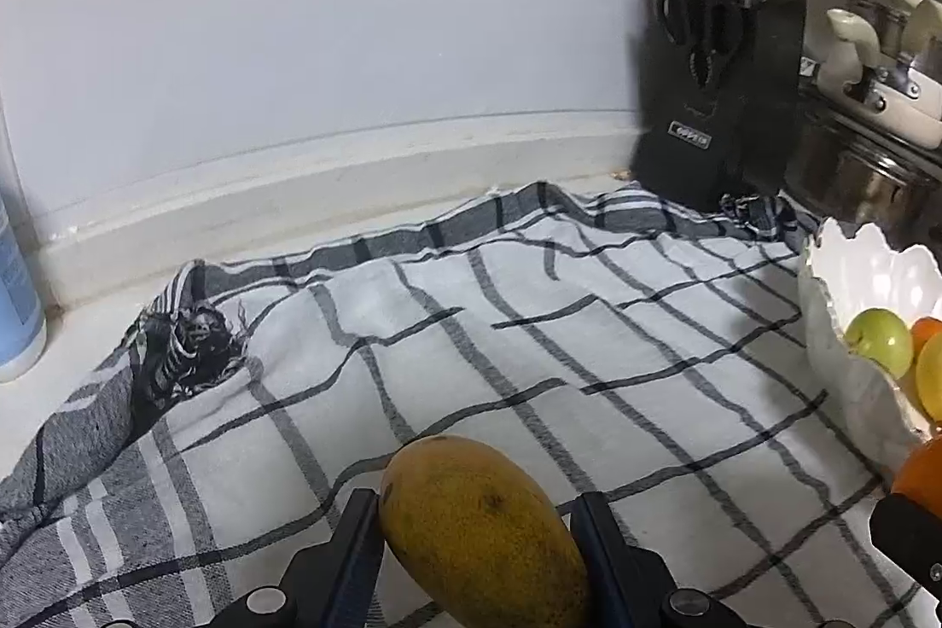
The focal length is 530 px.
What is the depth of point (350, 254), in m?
0.316
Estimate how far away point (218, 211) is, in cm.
29.8
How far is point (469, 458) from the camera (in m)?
0.102
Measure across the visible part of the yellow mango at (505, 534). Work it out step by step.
Physical span ~ 3.0 cm
Edges: (434, 603), (547, 495)
Span in pixels = sqrt((547 - 434)**2 + (603 - 495)**2) = 156 px
